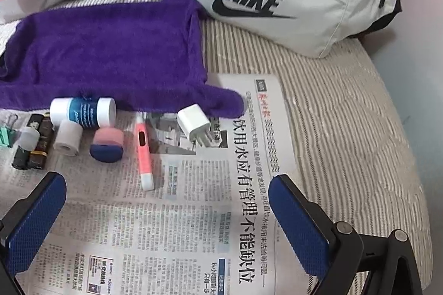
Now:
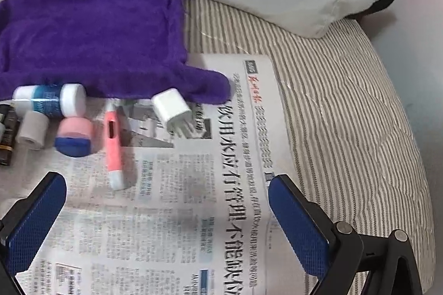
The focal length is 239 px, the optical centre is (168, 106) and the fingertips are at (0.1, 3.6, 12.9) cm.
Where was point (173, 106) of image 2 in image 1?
[195, 119]
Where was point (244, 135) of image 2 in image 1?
[255, 145]
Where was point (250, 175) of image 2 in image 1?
[260, 178]
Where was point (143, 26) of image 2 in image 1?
[165, 47]
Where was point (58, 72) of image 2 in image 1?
[88, 86]
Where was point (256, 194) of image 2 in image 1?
[266, 194]
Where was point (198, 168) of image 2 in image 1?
[216, 172]
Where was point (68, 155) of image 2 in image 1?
[101, 160]
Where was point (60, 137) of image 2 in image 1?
[95, 145]
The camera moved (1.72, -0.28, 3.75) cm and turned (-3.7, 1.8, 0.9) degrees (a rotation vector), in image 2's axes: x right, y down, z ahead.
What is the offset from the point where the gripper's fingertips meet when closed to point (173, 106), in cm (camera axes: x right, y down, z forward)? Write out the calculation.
Same point in image 1: (195, 119)
Lens distortion: too large to triangulate
Depth ~ 21.9 cm
Right of the camera = (x - centre x) * depth / focal length = (173 - 168) * 21.9 / 239 = 0.5 cm
Down from the camera = (y - centre y) * depth / focal length = (106 - 106) * 21.9 / 239 = 0.0 cm
Offset = (right, down, depth) - fingertips = (0.5, 0.0, 21.9) - (0.1, 3.6, 12.9) = (0.4, -3.6, 9.0) cm
Would closing now pinch that exact spot? no
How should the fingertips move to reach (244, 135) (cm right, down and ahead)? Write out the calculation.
Same point in image 1: (255, 145)
Lens distortion: small
Corrected for the turn = (255, 145) rotated by (3.7, -1.8, -0.9) degrees = (246, 128)
Disparity in y = 128 - 135 = -7 px, too small to triangulate
Depth ~ 22.4 cm
Right of the camera ~ 7.5 cm
Down from the camera ~ 2.9 cm
Offset = (right, down, depth) - fingertips = (7.5, 2.9, 22.4) - (0.1, 3.6, 12.9) = (7.4, -0.7, 9.5) cm
Would closing now pinch that exact spot? no
